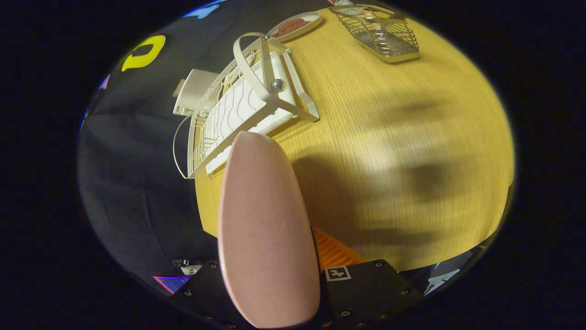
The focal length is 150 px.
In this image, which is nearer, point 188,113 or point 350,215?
point 350,215

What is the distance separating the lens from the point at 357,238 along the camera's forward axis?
0.160 metres

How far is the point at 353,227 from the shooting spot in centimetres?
16.5

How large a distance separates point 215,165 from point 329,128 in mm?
306

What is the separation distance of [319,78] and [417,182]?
0.701 feet

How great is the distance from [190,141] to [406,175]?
0.535m

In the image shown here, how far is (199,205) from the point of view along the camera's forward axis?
1.826 feet

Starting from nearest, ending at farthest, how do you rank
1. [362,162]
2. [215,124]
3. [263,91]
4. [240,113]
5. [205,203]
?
[263,91], [362,162], [240,113], [215,124], [205,203]

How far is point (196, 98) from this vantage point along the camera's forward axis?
0.359m

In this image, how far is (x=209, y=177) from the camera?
1.410ft

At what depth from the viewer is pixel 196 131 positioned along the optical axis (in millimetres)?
578

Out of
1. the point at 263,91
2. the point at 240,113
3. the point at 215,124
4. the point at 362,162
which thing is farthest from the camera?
the point at 215,124

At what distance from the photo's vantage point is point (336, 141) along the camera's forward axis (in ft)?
0.590

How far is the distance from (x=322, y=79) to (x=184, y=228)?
0.955 meters

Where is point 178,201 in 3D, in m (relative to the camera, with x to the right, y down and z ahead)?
(-0.673, 0.196, 0.631)

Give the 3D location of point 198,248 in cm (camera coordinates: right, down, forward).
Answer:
(-57.6, 51.3, 60.9)

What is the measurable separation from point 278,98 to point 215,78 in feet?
1.852

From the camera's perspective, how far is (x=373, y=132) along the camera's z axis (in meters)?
0.148

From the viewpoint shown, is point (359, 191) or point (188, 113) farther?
point (188, 113)

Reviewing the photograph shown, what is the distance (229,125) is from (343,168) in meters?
0.303

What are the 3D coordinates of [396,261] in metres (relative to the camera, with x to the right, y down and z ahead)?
(0.120, 0.126, 0.120)

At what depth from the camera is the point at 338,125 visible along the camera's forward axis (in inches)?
6.98
